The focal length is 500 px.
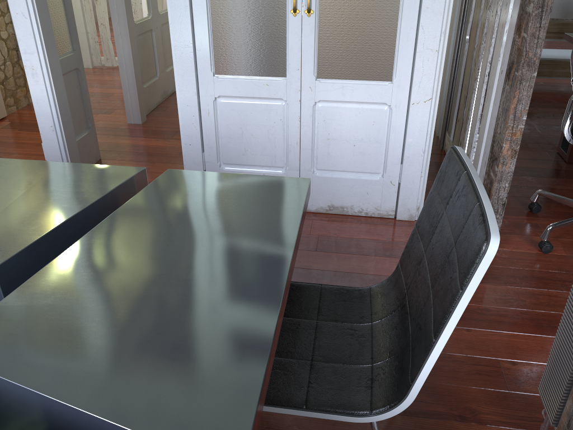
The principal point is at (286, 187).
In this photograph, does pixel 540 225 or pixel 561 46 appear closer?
pixel 540 225

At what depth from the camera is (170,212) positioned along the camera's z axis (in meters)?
1.40

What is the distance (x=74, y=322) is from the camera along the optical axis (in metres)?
1.01

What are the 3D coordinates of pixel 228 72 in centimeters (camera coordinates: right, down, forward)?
(-28, -56, 243)

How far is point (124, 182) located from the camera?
157 cm

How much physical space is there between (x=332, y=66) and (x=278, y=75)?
26 centimetres

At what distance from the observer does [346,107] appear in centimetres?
241

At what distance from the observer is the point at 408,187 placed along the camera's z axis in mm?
2535

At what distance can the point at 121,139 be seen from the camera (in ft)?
11.9

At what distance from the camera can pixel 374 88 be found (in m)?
2.34

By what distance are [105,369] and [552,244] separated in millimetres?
2140

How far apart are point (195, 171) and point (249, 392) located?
0.91 meters

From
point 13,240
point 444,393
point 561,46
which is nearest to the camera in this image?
point 13,240

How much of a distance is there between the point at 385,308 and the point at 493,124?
1.36 metres

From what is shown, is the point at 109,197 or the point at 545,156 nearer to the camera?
the point at 109,197

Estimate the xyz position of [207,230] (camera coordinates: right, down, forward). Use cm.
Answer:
(-21, 12, 131)

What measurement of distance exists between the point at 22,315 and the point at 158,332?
0.30 metres

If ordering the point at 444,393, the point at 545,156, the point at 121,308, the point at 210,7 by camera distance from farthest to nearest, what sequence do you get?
the point at 545,156 > the point at 210,7 > the point at 444,393 > the point at 121,308

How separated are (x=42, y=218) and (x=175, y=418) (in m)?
0.80

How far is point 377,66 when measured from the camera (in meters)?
2.31

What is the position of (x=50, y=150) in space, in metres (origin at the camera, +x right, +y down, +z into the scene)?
(-1.31, -0.20, 2.75)

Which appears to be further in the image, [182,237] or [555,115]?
[555,115]

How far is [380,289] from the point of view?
4.47 ft
